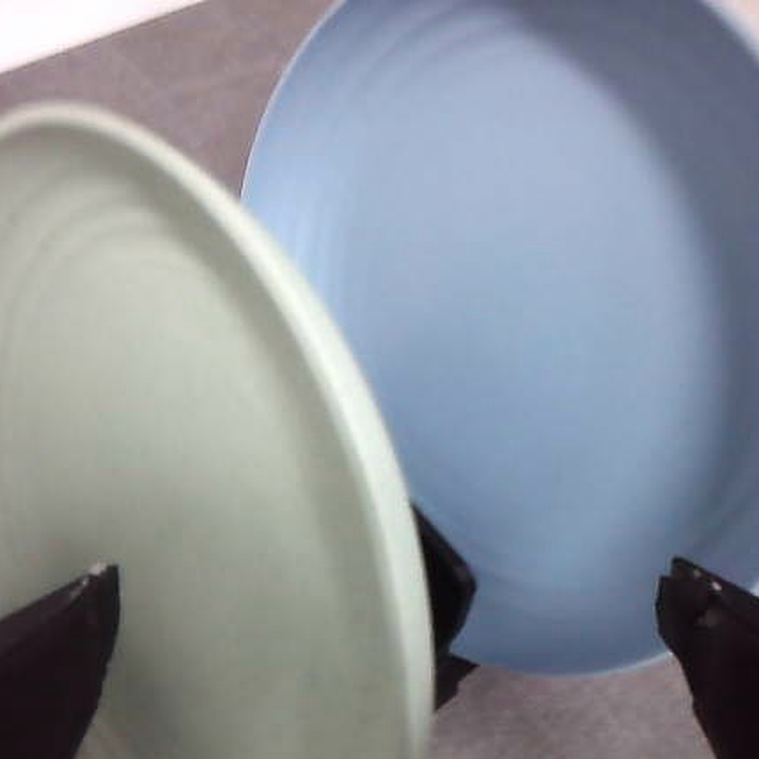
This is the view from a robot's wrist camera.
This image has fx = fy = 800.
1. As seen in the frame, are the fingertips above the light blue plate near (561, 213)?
No.
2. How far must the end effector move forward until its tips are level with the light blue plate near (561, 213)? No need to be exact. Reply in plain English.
Measured along the approach axis, the fingertips are short of the light blue plate near (561, 213) by 11 cm.
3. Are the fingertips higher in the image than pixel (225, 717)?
Yes.
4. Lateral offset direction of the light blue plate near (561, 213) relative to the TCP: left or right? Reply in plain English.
With the gripper as reference, the light blue plate near (561, 213) sits to the right.
